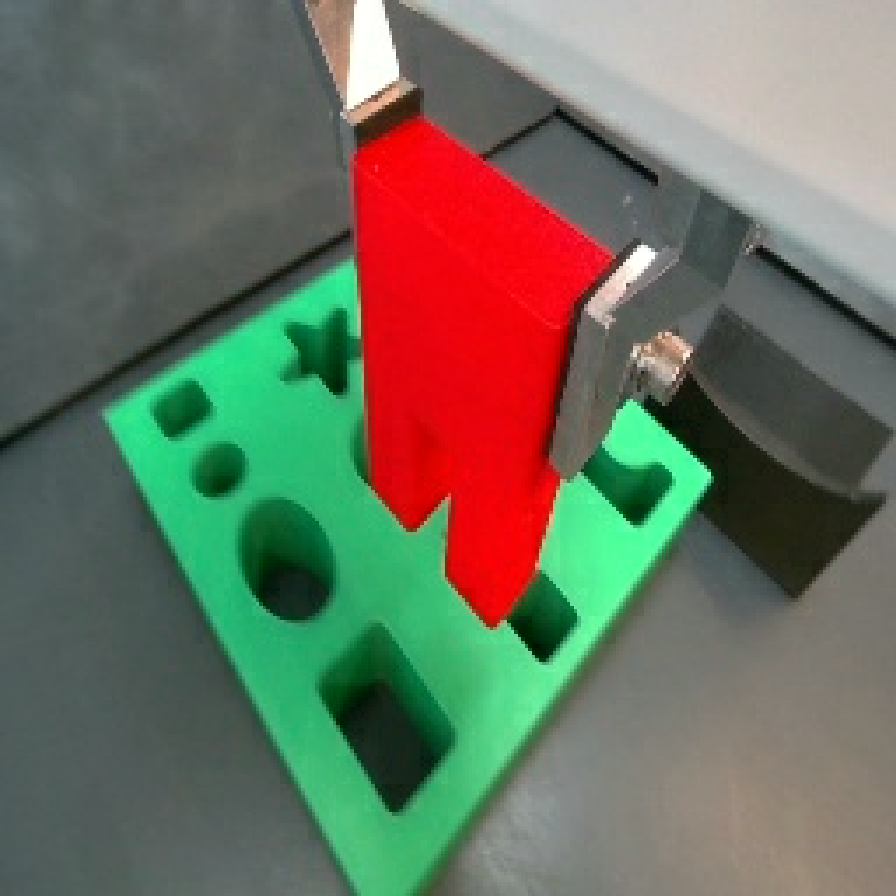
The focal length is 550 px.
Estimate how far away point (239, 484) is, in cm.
29.4
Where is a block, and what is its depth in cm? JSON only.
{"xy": [470, 288], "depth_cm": 11.9}
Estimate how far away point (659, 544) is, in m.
0.266
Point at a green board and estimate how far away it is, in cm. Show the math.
Pixel: (393, 712)
Edge pixels: (139, 393), (559, 692)
Span in the image = √((559 − 139)² + (692 − 393)²) = 516 px
Real span ≈ 23.7 cm
Distance = focal length × real span / span in the image = 550 × 23.7 / 516 = 25.3 cm
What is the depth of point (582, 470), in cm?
31.1
